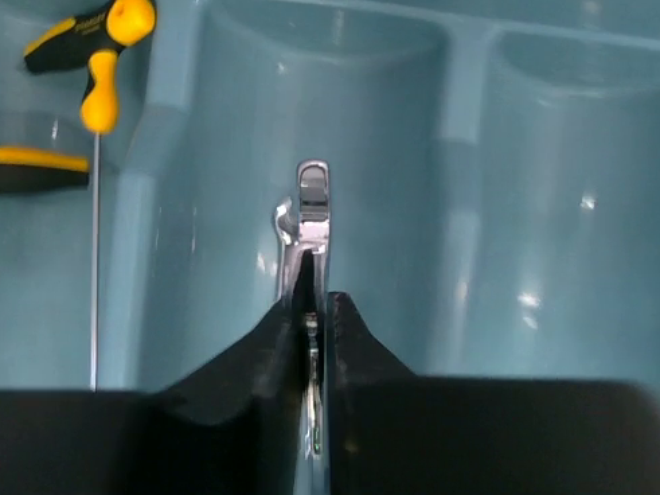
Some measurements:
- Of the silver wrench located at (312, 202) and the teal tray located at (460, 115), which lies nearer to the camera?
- The silver wrench
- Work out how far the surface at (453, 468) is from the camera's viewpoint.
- ~3.2 centimetres
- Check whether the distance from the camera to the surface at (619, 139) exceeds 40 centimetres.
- No
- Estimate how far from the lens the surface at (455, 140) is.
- ~20.9 centimetres
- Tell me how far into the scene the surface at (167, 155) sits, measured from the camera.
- ~19.9 centimetres
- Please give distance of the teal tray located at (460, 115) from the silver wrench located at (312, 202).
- ~12.0 centimetres
